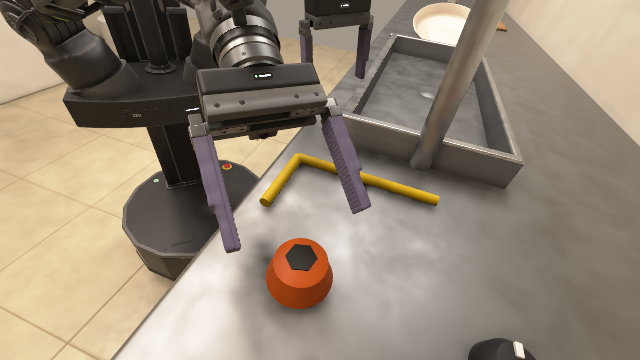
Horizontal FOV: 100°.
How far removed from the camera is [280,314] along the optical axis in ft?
0.863

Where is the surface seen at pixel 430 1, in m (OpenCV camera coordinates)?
(0.798, -1.290, 1.956)

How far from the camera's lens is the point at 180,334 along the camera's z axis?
0.242 meters

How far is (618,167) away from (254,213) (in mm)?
688

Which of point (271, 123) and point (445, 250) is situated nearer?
point (271, 123)

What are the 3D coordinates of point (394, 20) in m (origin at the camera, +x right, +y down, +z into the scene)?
(0.369, -0.790, 1.340)

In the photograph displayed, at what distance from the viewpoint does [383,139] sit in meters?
0.459

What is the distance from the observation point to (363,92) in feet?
1.765

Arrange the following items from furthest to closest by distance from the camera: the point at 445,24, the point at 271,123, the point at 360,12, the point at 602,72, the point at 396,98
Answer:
the point at 445,24
the point at 602,72
the point at 396,98
the point at 360,12
the point at 271,123

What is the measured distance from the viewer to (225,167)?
137.3 cm

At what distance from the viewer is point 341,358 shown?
0.240 metres

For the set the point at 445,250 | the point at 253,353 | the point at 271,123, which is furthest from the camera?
the point at 445,250

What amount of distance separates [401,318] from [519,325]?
0.405ft

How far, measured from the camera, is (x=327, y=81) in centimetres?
296.9

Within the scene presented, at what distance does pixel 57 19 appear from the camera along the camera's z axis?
0.564 metres

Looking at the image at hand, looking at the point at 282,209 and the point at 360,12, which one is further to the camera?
the point at 360,12

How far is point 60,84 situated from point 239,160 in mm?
1915

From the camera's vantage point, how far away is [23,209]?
1377mm

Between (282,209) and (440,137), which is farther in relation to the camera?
(440,137)

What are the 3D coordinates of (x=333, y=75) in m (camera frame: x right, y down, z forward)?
(0.155, -1.202, 3.115)

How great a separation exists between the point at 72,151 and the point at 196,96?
62.05 inches

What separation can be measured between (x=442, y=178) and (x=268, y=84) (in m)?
0.329

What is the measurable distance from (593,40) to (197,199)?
5.410 ft
